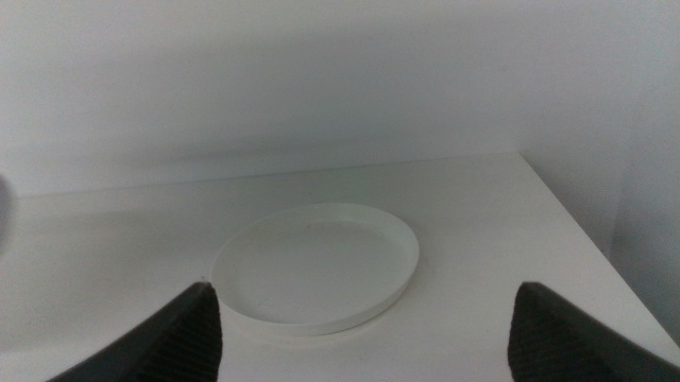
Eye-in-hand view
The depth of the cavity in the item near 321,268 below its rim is 1.6 cm.
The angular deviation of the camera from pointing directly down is 64 degrees.
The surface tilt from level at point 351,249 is 1 degree.
